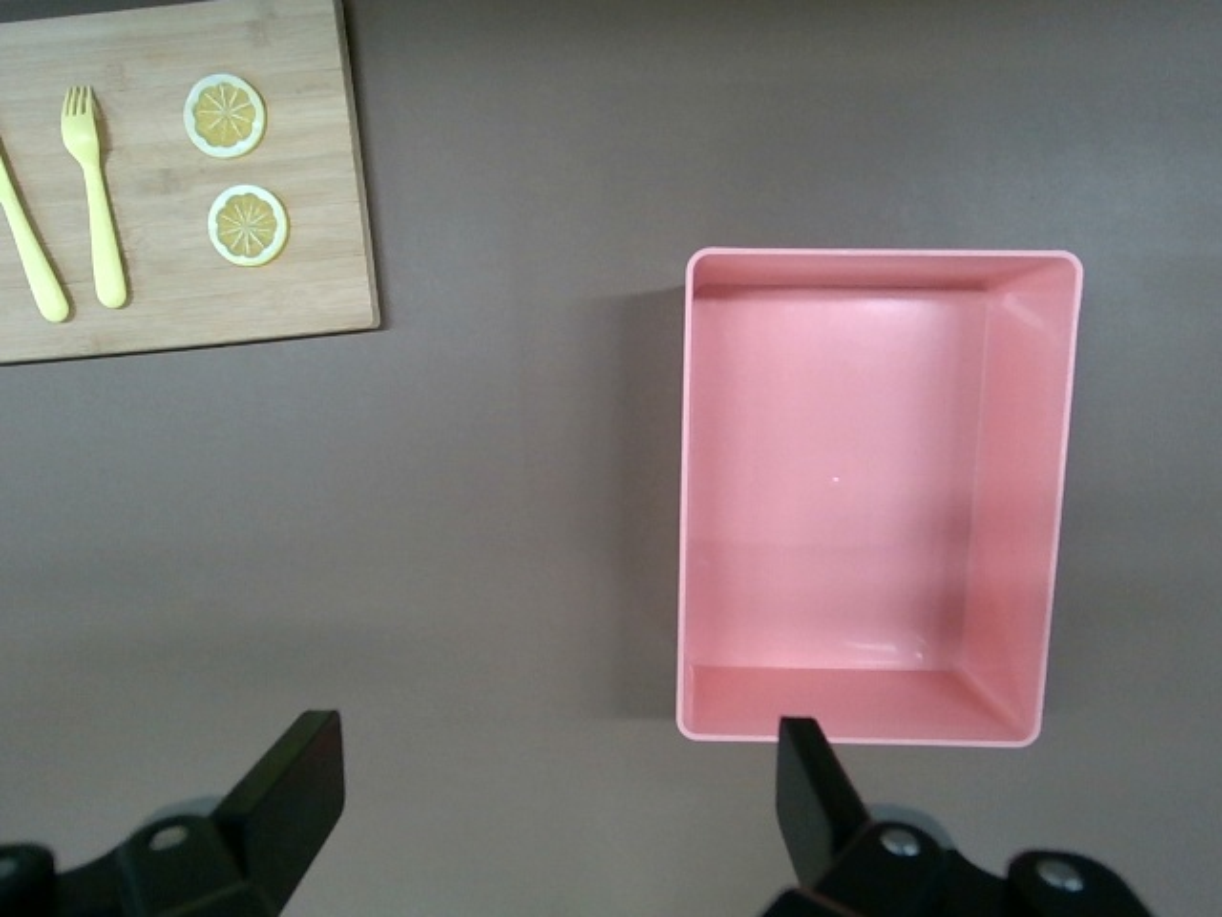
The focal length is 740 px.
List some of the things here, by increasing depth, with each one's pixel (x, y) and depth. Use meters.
- wooden cutting board: [142, 65]; 0.537 m
- yellow fork: [79, 130]; 0.539 m
- lemon slice: [224, 115]; 0.540 m
- lemon slice: [247, 224]; 0.550 m
- yellow knife: [50, 298]; 0.553 m
- pink plastic bin: [875, 440]; 0.559 m

